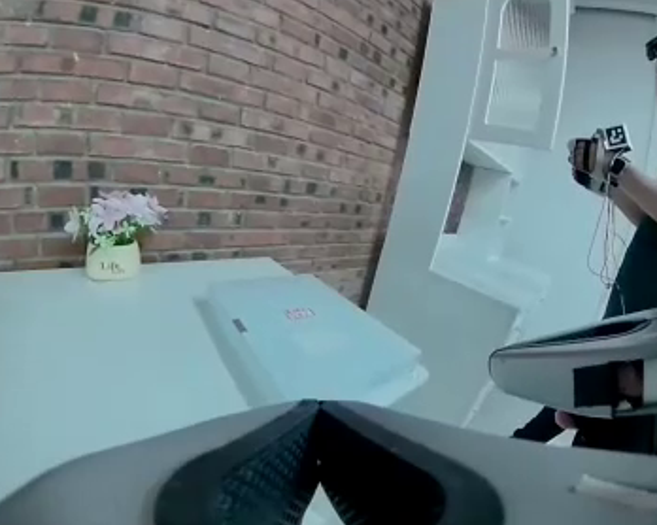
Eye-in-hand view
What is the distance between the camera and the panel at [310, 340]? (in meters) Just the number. 0.400
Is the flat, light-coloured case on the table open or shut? It looks shut, lying flat on the table.
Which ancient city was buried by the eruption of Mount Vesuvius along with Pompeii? Herculaneum
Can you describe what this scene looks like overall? A pale table stands by a wall, with a potted plant and a flat, light-coloured case or box on it. To the right there is a white cabinet, and a person wearing a glove with wires and a black-and-white marker is partly in view. Parts of the gripper fill the bottom of the picture.
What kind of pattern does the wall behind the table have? It has a brick pattern, mostly reddish-brown with some darker bricks mixed in.
